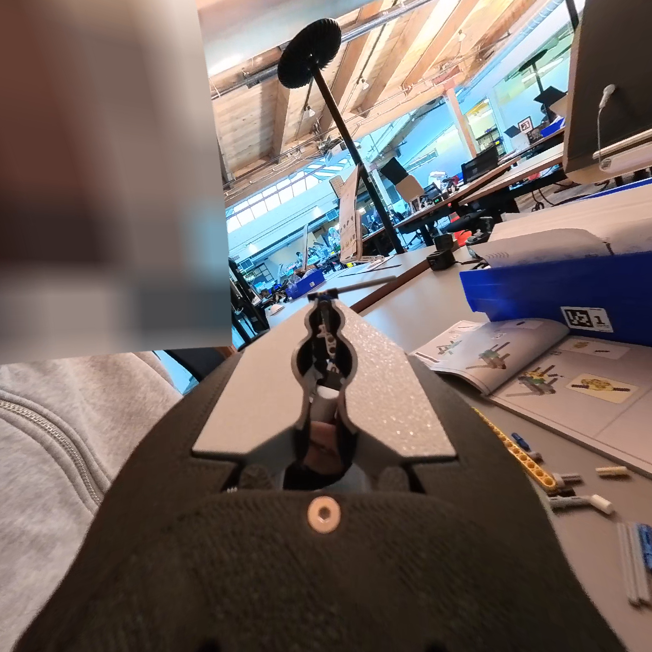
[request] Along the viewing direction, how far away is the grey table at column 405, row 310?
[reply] roughly 69.5 cm
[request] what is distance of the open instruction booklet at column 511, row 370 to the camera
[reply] roughly 30.3 cm
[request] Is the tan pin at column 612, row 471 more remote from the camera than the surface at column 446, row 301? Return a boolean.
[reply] false
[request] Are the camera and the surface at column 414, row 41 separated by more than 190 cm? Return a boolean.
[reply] true
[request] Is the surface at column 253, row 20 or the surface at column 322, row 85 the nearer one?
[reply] the surface at column 322, row 85
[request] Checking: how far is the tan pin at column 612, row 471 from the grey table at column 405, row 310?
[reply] roughly 52.8 cm
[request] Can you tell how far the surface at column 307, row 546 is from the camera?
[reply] roughly 4.6 cm
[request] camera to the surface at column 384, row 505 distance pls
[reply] roughly 5.1 cm
